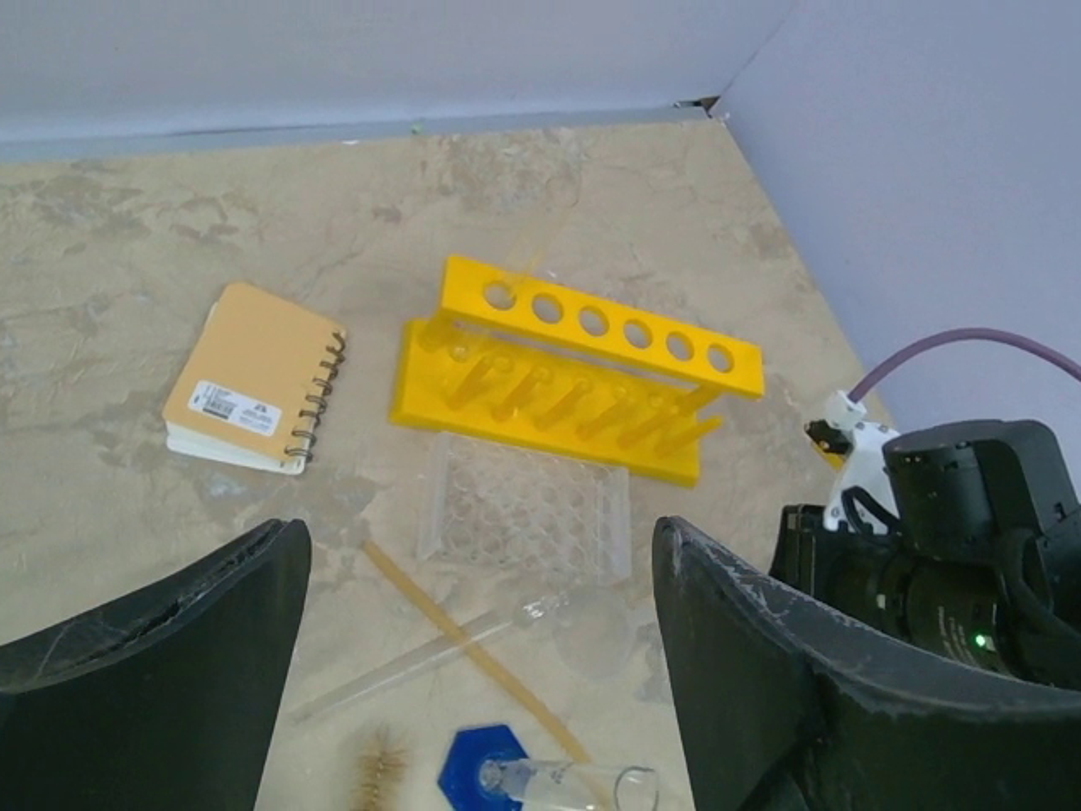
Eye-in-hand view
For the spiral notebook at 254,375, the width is 8 cm.
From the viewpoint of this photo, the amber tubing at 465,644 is 44 cm away.
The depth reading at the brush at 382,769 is 40 cm.
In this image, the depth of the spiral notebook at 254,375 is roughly 44 cm.
